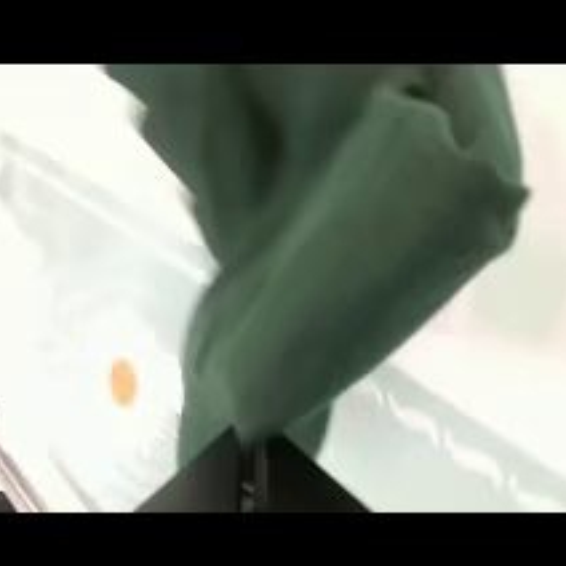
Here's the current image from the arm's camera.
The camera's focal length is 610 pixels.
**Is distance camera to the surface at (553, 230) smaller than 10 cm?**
no

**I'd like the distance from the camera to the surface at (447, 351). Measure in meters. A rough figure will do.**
0.31 m from the camera.

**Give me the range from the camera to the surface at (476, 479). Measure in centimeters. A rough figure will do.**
About 30 cm.

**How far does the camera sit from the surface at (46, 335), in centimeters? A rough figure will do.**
About 58 cm from the camera.

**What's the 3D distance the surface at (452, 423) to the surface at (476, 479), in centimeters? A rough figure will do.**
approx 3 cm

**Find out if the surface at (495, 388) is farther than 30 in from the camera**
no

